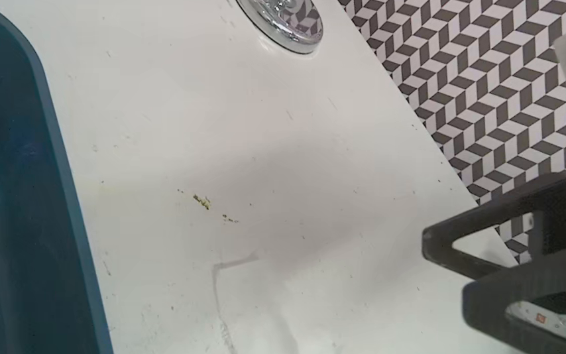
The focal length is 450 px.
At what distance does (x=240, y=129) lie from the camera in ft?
1.356

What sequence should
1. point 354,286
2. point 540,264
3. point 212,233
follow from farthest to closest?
point 354,286
point 212,233
point 540,264

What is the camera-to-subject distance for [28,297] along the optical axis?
207 mm

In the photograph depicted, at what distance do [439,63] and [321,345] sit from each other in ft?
1.801

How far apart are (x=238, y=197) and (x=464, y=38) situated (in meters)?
0.531

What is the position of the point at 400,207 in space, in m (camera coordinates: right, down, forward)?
(0.135, 0.031, 0.548)

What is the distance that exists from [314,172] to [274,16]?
19.5cm

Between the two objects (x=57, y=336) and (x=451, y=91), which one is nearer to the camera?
(x=57, y=336)

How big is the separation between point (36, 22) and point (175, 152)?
5.58 inches

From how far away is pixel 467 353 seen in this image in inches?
19.00

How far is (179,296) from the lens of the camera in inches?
11.35

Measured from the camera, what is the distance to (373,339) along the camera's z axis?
39.5 centimetres

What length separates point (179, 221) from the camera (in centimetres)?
31.6

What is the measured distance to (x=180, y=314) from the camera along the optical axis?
282 mm

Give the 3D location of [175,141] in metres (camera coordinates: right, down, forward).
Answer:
(-0.086, -0.027, 0.350)

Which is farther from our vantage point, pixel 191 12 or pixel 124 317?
pixel 191 12

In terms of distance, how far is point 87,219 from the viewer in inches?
10.53

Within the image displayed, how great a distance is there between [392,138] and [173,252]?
40.8cm

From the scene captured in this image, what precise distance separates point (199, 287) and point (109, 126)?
0.407 feet

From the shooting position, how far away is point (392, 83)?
2.400 feet

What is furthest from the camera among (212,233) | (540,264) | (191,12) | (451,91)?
(451,91)

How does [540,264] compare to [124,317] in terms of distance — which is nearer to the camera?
[540,264]

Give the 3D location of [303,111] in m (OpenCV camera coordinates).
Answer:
(0.021, -0.070, 0.506)
